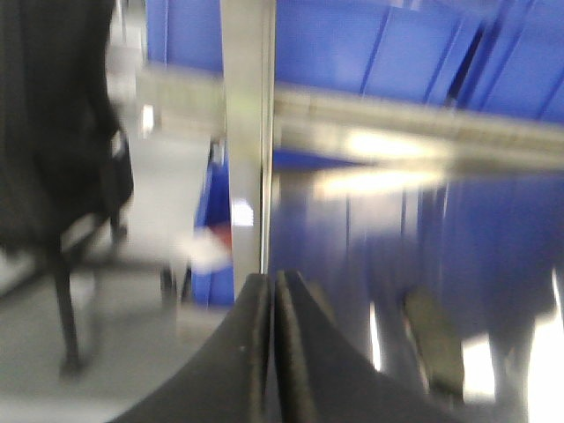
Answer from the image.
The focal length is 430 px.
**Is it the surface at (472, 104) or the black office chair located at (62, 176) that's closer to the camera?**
The surface at (472, 104)

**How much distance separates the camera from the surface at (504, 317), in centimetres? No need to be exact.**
42cm

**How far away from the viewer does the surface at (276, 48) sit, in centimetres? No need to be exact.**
55cm

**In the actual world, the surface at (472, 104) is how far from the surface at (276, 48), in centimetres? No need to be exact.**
34cm

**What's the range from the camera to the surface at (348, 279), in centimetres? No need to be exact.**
46cm

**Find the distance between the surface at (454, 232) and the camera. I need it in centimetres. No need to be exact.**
51cm

